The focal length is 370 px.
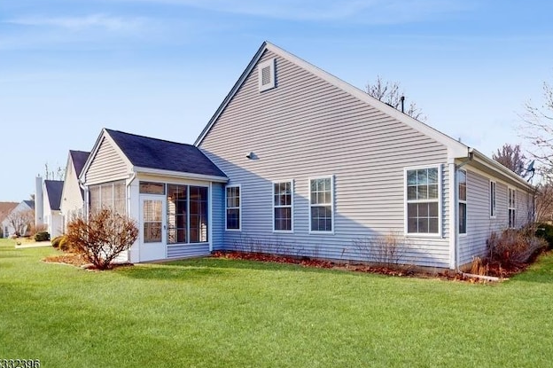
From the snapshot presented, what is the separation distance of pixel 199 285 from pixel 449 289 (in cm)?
525

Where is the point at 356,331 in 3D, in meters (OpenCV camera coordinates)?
(1.08, 1.98, 5.05)

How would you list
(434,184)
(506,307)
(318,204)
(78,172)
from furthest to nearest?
1. (78,172)
2. (318,204)
3. (434,184)
4. (506,307)

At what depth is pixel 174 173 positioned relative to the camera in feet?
41.9

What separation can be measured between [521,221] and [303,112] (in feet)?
45.9

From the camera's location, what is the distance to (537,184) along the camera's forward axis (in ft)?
70.0

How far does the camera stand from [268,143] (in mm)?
13713

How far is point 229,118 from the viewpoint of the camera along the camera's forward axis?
49.5 feet

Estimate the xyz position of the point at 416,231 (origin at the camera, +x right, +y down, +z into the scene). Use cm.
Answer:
(376, 128, 1003)

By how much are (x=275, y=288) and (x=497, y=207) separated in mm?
10691

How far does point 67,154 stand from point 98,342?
2593 centimetres

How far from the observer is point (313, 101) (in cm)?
1256

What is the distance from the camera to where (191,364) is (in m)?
4.05

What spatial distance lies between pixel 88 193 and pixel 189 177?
14.8 ft

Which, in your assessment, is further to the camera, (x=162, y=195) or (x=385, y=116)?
(x=162, y=195)

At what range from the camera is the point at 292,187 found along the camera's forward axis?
42.3ft

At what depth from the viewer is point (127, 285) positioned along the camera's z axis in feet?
27.2

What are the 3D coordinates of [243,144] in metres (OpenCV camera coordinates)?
(-1.29, -1.52, 14.53)

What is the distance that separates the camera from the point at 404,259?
33.3 feet

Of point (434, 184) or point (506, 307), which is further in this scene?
point (434, 184)

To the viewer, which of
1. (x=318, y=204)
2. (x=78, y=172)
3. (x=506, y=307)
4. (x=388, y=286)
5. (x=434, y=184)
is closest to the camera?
(x=506, y=307)

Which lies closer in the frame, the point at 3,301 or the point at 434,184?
the point at 3,301

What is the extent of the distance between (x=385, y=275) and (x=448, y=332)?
461 centimetres
